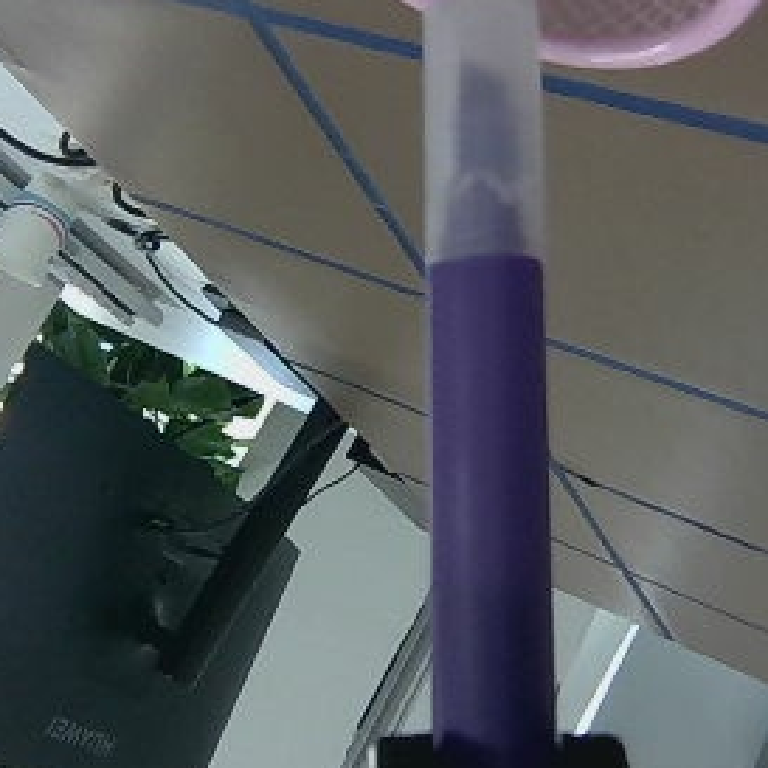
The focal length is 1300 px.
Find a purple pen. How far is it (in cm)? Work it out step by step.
Location: (485, 125)
Edges: (434, 501), (547, 498)
Size in the image = sqrt((547 - 434)^2 + (501 - 498)^2) = 113 px
True size ≈ 1.4 cm
Depth = focal length * true size / size in the image = 1300 * 1.4 / 113 = 16.1 cm
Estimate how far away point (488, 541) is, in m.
0.15
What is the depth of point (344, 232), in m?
0.67
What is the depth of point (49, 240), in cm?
122.4
